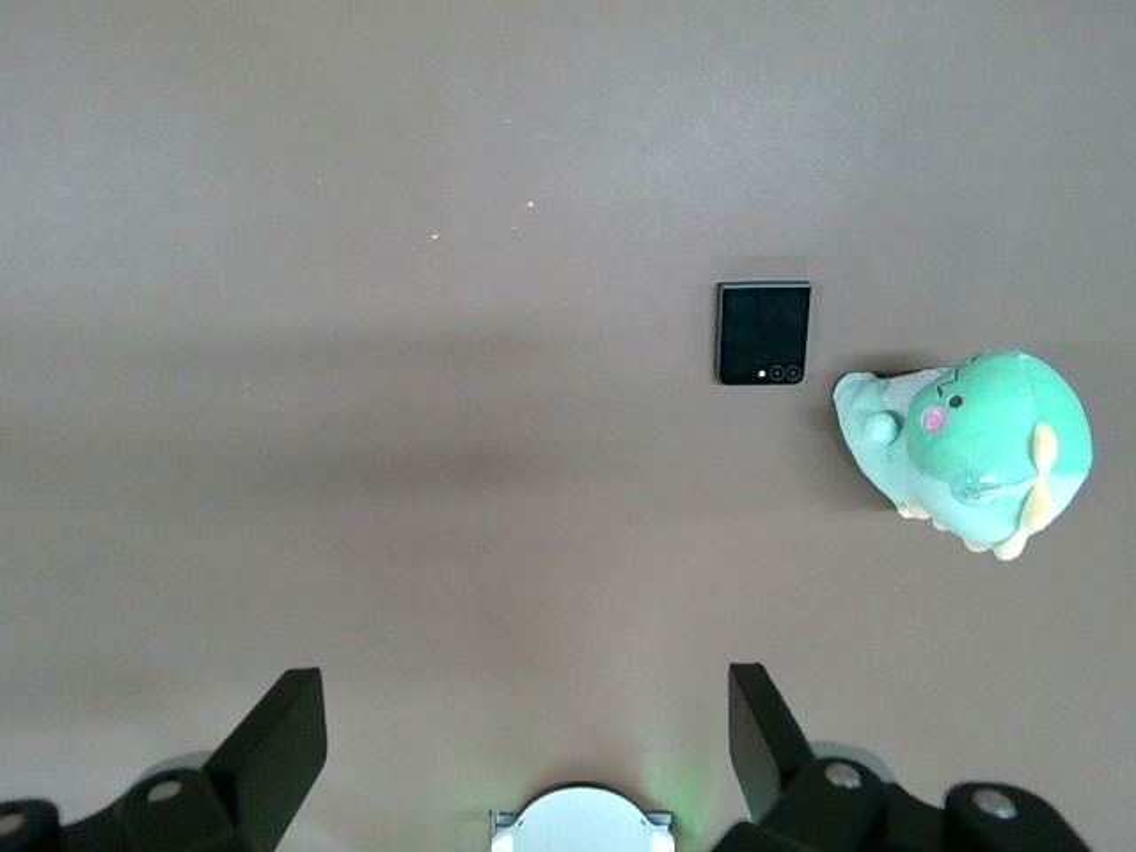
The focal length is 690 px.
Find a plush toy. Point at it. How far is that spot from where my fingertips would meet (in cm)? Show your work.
Where the fingertips would meet: at (527, 678), depth ≈ 16.4 cm
Plush toy: at (966, 448), depth ≈ 42.4 cm
Ahead = object depth - fingertip depth = 42.4 - 16.4 = 26.0 cm
Right of the fingertips ≈ 25.6 cm
Down from the fingertips ≈ -4.8 cm
Straight-line distance = sqrt(ahead^2 + right^2 + down^2) = sqrt(26.0^2 + 25.6^2 + (-4.8)^2) = 36.8 cm
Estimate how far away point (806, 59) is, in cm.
50.7
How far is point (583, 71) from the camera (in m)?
0.513
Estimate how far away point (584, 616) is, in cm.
64.6
